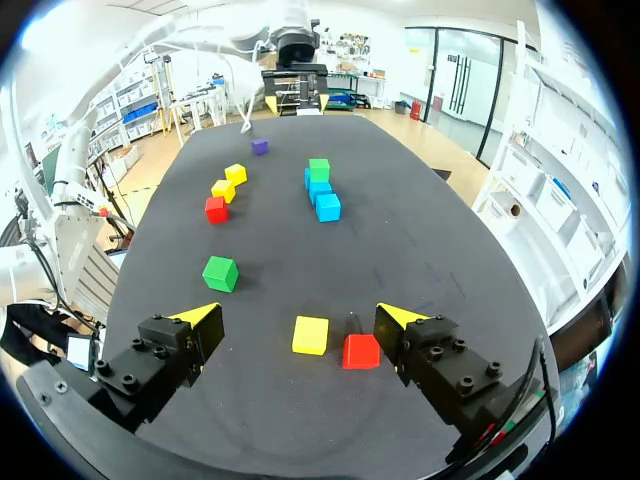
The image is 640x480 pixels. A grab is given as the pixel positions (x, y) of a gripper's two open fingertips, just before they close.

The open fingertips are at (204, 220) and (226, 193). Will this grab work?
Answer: No

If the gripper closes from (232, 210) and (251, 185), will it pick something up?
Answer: No

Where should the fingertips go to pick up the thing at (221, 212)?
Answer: [[204, 216], [234, 210]]

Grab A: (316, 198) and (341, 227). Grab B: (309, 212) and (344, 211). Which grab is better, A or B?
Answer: B

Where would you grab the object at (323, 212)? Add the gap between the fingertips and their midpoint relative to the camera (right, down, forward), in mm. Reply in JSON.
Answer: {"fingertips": [[310, 214], [343, 210]], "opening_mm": 53, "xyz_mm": [32, -32, 323]}

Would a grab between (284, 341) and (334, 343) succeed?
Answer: Yes

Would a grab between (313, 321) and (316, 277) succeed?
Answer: No

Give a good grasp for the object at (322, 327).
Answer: [[284, 335], [335, 342]]

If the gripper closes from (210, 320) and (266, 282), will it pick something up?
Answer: No

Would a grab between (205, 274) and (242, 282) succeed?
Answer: Yes

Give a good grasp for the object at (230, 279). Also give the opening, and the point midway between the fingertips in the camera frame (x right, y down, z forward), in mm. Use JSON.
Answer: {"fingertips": [[220, 303], [227, 256]], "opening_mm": 67, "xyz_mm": [-100, 55, 239]}

